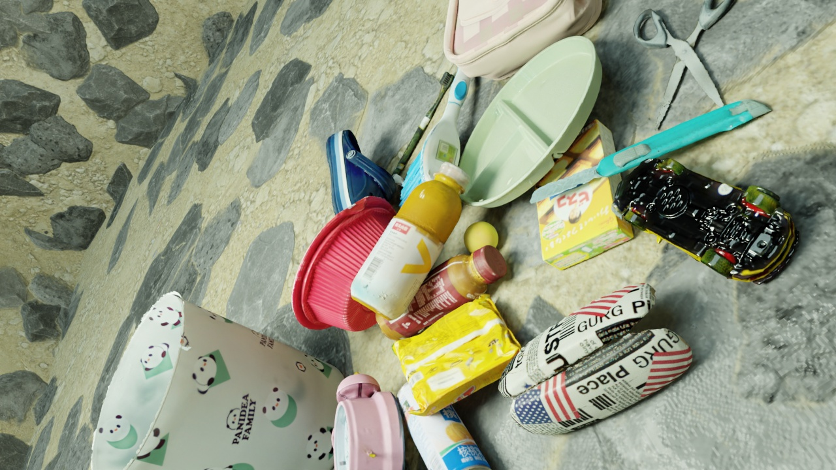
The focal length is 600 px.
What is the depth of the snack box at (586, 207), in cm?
61.8
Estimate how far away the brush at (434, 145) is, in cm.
83.3
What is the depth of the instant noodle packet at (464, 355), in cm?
62.3
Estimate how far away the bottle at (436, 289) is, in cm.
70.2
